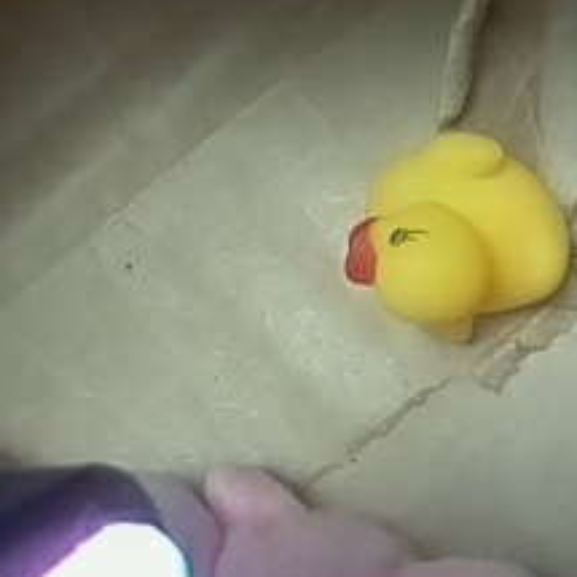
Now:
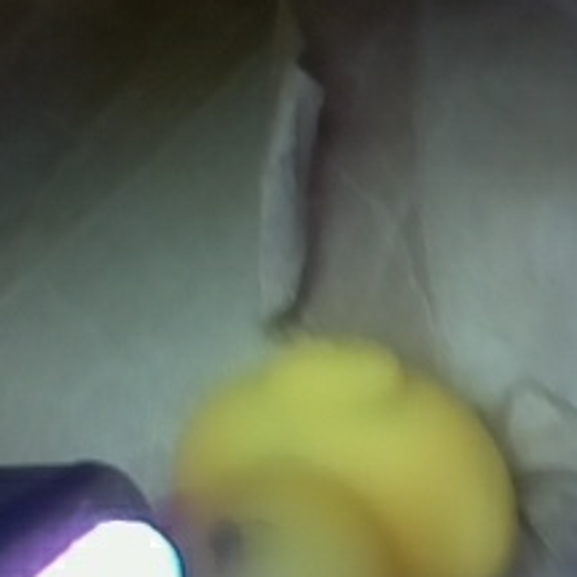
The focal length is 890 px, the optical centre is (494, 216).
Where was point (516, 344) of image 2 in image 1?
out of view
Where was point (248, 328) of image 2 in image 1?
[422, 132]
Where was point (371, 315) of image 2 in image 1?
[500, 136]
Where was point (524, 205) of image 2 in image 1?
out of view
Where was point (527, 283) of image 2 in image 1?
out of view
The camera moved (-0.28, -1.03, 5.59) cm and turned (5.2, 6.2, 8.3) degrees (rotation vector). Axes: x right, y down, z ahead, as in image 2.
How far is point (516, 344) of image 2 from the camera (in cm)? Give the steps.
Same point in image 1: out of view, so can't triangulate
Depth by eye ~ 10.3 cm
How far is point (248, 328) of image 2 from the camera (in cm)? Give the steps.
Same point in image 1: (422, 132)
Lens distortion: small
With the camera's turn undone = (422, 132) rotated by (-5.2, -6.2, -8.3) degrees = (319, 231)
Parallax in y = 231 - 328 = -97 px
Pixels from centre = 231 - 216 = 15 px
Depth = (focal length * move down - pixels from centre * move ahead) / parallax = (890 * (-1.03) - 15 * 5.59) / (-97) = (-916.7 - 83.85) / (-97) = -1000.55 / (-97) = 10.3 cm
